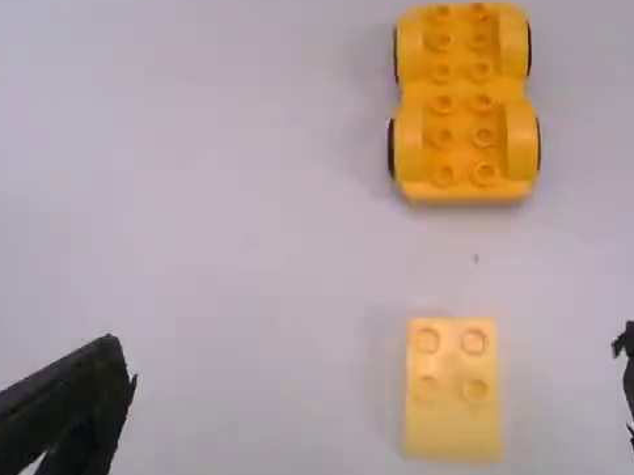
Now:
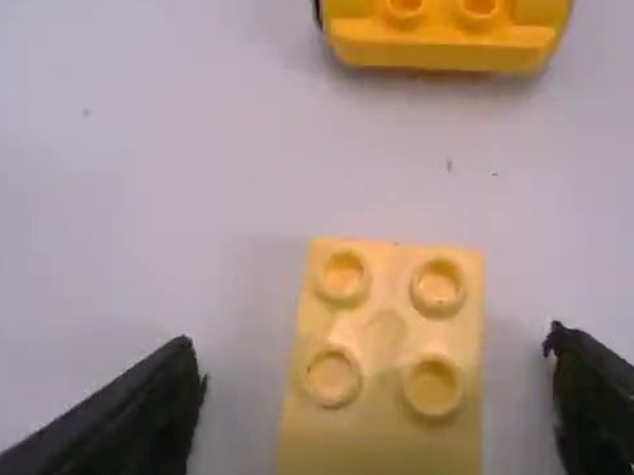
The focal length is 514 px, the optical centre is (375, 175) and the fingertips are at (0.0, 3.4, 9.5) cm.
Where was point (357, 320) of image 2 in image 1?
[436, 360]
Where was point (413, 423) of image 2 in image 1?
[468, 408]
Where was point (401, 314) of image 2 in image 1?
[457, 356]
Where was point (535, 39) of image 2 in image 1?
[519, 190]
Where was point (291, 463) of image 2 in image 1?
[414, 429]
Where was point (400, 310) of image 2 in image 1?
[456, 354]
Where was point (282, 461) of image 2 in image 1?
[409, 429]
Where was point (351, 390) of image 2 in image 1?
[437, 394]
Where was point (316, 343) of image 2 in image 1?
[418, 372]
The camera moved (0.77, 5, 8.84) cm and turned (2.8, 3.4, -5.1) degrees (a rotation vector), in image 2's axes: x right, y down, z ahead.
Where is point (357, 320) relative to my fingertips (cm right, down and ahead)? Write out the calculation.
In image 1: (436, 360)
Lens distortion: small
Without the rotation = (436, 360) rotated by (-2.8, -3.4, 5.1) degrees = (388, 391)
Parallax in y = 391 − 320 = 71 px
Pixels from centre = 391 − 175 = 216 px
Depth = (focal length × move down − pixels from centre × move ahead) ÷ parallax = (514 × 5 − 216 × 8.84) ÷ 71 = (2570 − 1909.44) ÷ 71 = 660.56 ÷ 71 = 9.3 cm
Right of the camera = (x − centre x) × depth ÷ focal length = (357 − 375) × 9.3 ÷ 514 = -0.3 cm
Down from the camera = (y − centre y) × depth ÷ focal length = (320 − 175) × 9.3 ÷ 514 = 2.6 cm
From the fingertips = (right, down, depth) − fingertips = (-0.3, 2.6, 9.3) − (0.0, 3.4, 9.5) = (-0.3, -0.8, -0.2) cm
Between the fingers? yes
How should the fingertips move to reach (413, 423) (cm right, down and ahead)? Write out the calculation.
In image 1: (468, 408)
Lens distortion: small, but there's too little parallax to triangulate reliably
Depth ≈ 8.0 cm
Right of the camera = (x − centre x) × depth ÷ focal length = (413 − 375) × 8.0 ÷ 514 = 0.6 cm
Down from the camera = (y − centre y) × depth ÷ focal length = (423 − 175) × 8.0 ÷ 514 = 3.9 cm
From the fingertips = (right, down, depth) − fingertips = (0.6, 3.9, 8.0) − (0.0, 3.4, 9.5) = (0.6, 0.5, -1.5) cm
Between the fingers? yes
